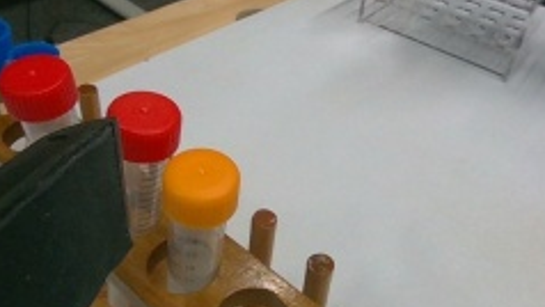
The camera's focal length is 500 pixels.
The orange cap near (202, 175) is roughly 1.9 centimeters across.
The orange cap near (202, 175) appears at a camera distance of 13.3 centimeters.
